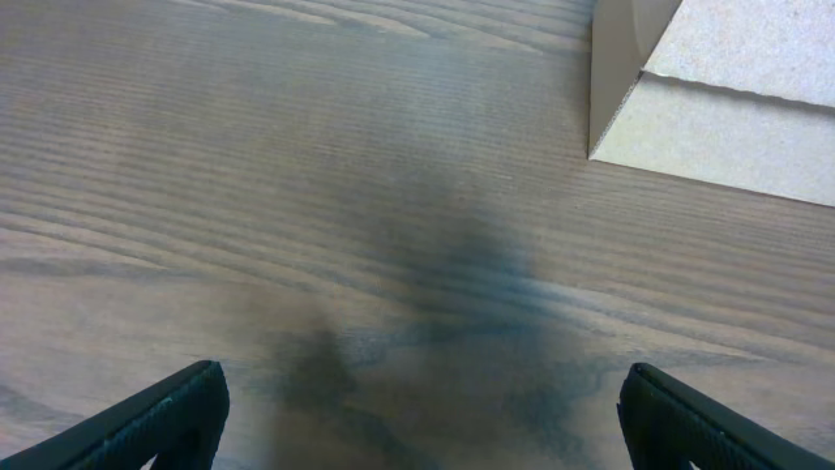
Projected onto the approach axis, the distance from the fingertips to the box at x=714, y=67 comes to 4.3 in.
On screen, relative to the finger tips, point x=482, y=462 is lower.
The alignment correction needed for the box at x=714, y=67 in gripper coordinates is 4.6 in to the right and 2.3 in up.
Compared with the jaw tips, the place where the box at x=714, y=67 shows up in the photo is higher.
